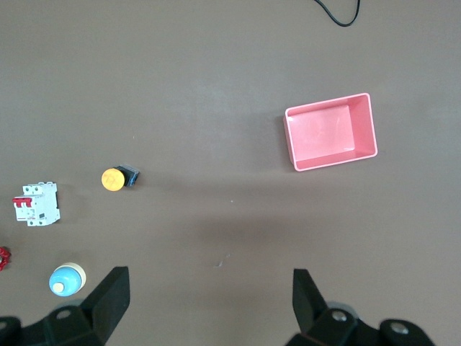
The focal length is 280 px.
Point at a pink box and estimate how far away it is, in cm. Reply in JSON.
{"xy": [330, 132], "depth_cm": 54.0}
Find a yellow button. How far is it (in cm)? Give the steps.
Pixel: (112, 179)
Endpoints: (101, 179), (124, 179)
Span in pixels = 124 - 101 = 23 px
Real span ≈ 3.8 cm
Distance from the camera = focal length · real span / span in pixels = 280 · 3.8 / 23 = 46.3 cm
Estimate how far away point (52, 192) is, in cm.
54.3
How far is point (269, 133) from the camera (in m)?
0.543
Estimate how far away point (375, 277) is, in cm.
57.6
